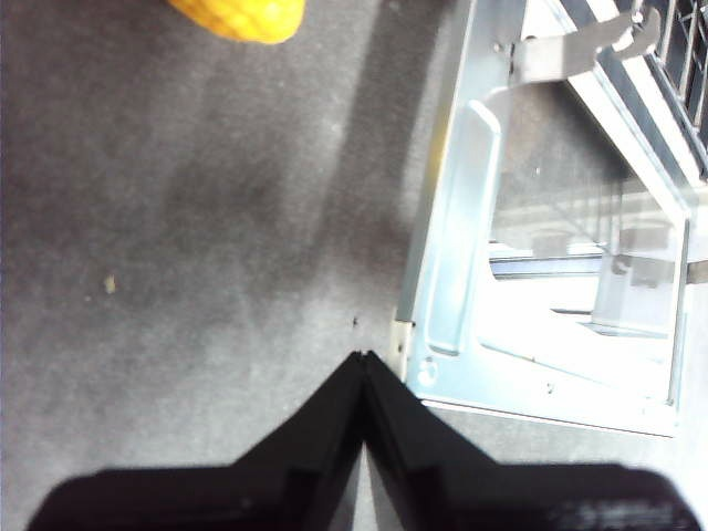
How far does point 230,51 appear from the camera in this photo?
145 mm

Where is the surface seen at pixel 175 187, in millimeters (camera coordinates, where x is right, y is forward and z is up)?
(-51, 136, 21)

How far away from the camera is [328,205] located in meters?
0.174

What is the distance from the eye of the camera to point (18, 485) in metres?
0.115

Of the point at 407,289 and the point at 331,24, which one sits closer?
the point at 407,289

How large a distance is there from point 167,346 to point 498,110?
11.8cm

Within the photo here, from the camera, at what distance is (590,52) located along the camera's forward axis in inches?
6.34

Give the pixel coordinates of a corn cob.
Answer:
(238, 14)

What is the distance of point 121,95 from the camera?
0.125 m

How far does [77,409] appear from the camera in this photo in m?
0.123

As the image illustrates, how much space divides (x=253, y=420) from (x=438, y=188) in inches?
3.62

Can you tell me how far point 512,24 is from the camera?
16.2 centimetres

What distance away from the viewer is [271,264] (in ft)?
0.524

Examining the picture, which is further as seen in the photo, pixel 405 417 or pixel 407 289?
pixel 407 289

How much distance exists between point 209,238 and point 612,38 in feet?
0.459

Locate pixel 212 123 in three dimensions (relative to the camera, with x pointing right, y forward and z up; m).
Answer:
(-0.042, 0.143, 0.041)

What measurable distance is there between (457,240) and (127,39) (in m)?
0.099

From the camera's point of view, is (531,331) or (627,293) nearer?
(531,331)
